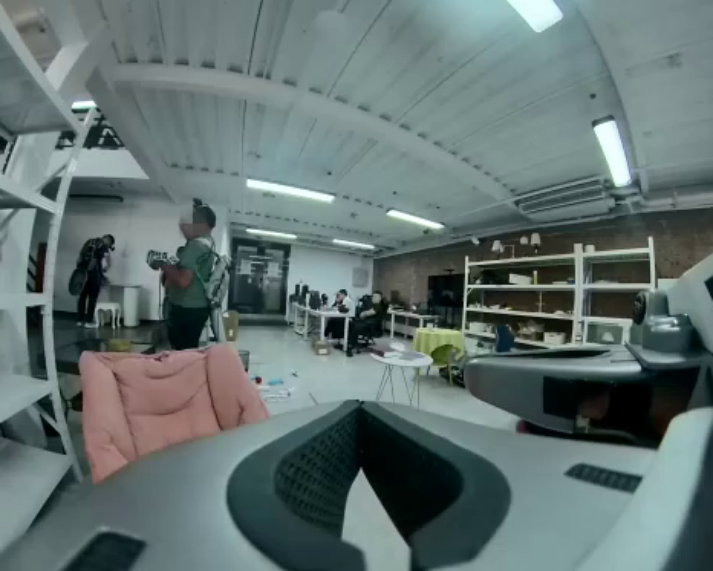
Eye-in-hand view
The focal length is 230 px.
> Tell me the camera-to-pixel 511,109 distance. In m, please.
1.56
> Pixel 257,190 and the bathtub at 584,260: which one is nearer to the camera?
not in the image
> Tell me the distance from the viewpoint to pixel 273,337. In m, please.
4.84
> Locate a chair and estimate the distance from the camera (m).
162,401, 0.65 metres
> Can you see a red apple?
no
